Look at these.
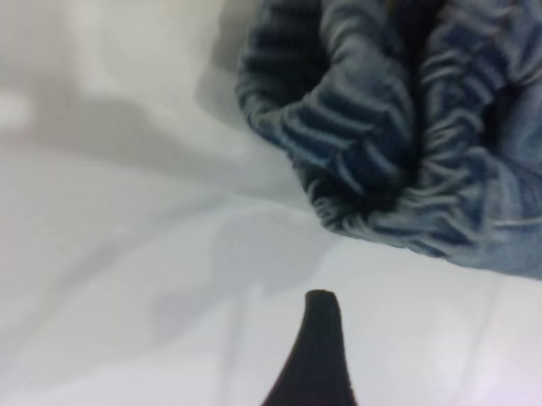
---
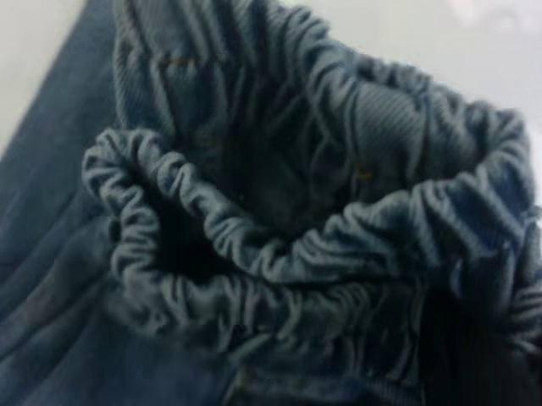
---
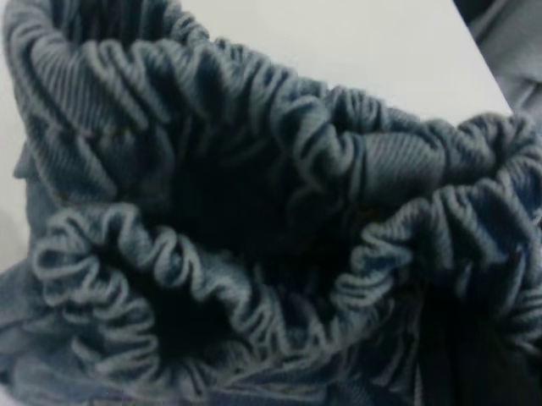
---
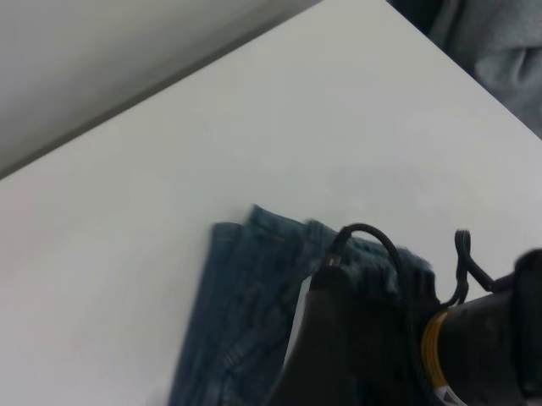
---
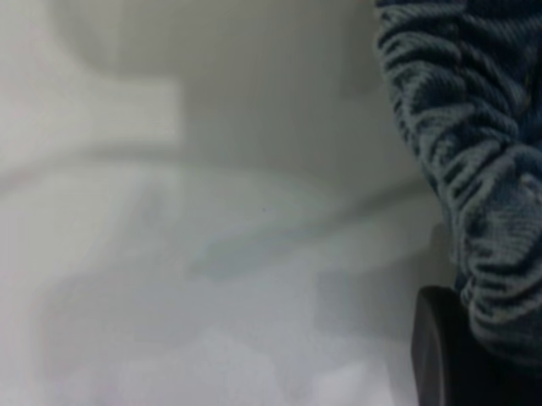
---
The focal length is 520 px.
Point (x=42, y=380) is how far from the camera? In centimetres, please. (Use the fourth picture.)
36.7
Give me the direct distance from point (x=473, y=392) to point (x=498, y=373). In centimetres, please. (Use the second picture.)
0.8
